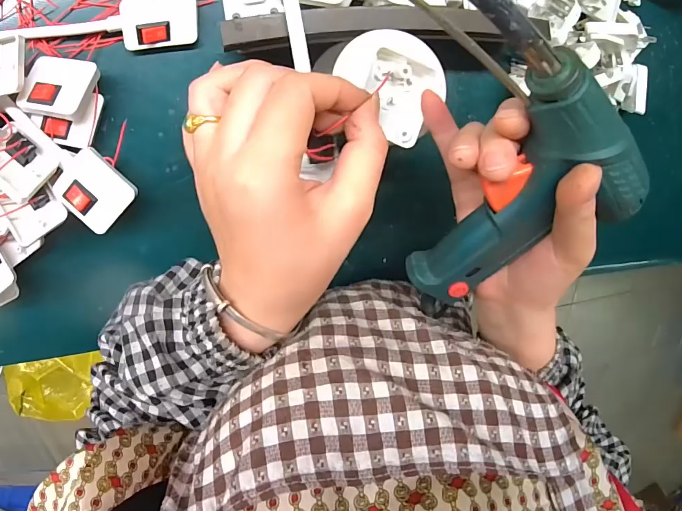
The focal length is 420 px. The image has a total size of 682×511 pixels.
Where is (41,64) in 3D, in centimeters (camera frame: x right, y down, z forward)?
(-17.9, -12.8, 19.5)

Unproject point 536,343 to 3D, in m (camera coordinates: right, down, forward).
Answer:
(0.133, 0.055, 0.259)

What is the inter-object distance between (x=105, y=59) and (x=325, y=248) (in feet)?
0.648

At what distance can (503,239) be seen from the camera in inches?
8.09

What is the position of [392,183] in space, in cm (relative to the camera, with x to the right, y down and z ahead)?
(4.0, -5.5, 31.7)

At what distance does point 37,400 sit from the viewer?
0.759m

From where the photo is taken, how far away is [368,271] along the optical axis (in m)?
0.329

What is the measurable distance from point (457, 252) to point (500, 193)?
44 mm

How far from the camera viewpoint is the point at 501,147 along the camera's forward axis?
175 millimetres

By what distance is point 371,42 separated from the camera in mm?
201

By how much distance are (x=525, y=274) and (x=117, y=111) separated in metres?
0.268

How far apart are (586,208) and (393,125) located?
10.9cm

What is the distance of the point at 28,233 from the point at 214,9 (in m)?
0.184

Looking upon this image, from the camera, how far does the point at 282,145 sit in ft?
0.535

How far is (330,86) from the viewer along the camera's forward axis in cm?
17.5

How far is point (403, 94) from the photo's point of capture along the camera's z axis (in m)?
0.221

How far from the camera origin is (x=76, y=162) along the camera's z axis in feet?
0.711
